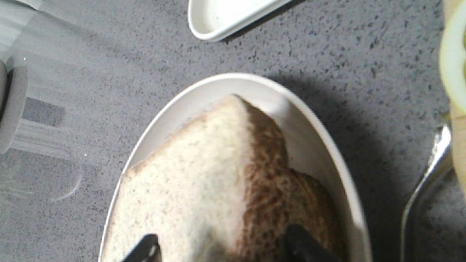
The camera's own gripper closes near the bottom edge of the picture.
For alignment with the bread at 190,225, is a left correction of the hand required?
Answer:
yes
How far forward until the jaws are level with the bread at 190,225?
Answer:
Along the gripper's pointing direction, the bread at 190,225 lies ahead of the fingertips by 24 millimetres.
